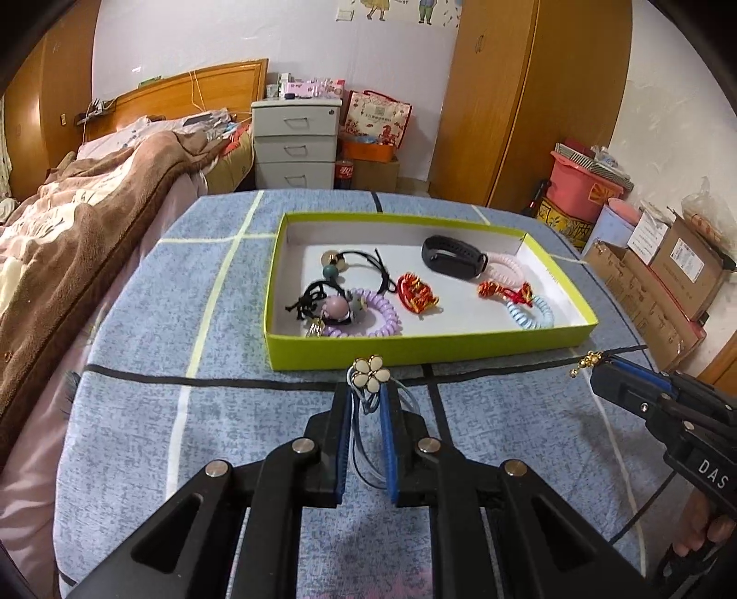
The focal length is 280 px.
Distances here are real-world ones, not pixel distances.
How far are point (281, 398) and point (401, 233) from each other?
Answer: ~0.197 metres
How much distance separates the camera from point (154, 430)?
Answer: I'd say 0.123 metres.
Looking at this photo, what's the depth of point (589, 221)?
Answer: 0.808 metres or so.
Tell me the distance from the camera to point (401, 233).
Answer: 0.276 metres or so.
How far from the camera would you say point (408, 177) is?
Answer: It's 1.688 metres away.
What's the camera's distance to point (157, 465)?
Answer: Its depth is about 0.110 metres.
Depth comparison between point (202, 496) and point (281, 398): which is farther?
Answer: Looks like point (281, 398).
